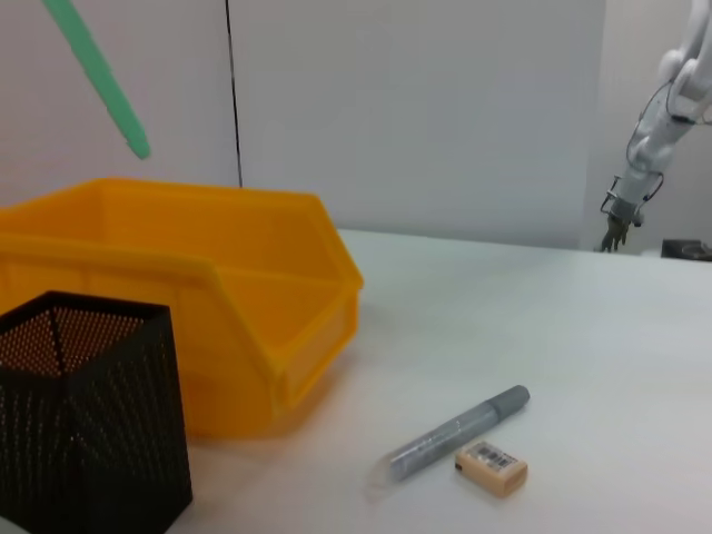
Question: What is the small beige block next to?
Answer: It is next to a grey marker-like stick on the white table.

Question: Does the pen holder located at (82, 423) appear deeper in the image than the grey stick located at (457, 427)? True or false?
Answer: false

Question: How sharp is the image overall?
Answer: Somewhat soft and blurry

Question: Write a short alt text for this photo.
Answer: A white table with an orange-yellow bin, a black mesh holder and a couple of small items, with a robot arm in the background.

